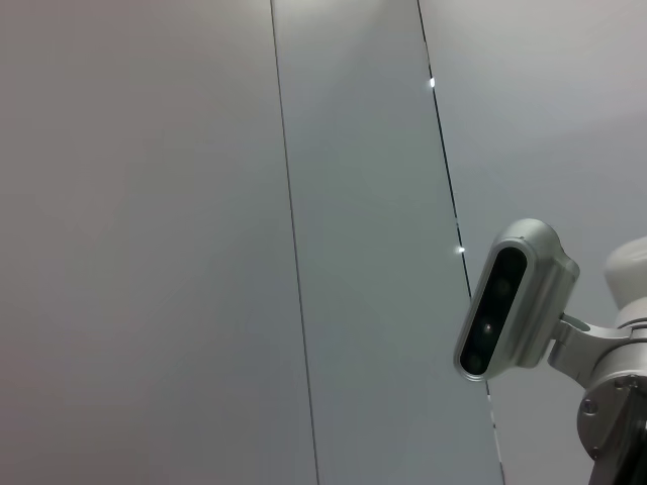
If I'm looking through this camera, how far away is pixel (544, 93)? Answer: 86.1 centimetres
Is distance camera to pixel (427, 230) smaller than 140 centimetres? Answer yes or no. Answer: Yes
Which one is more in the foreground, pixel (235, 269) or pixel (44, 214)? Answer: Pixel (44, 214)
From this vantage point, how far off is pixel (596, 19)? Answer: 81.7 centimetres
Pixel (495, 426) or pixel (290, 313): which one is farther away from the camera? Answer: Pixel (495, 426)
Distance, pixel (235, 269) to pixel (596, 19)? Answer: 59.8 centimetres
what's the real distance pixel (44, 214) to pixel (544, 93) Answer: 68.4 centimetres
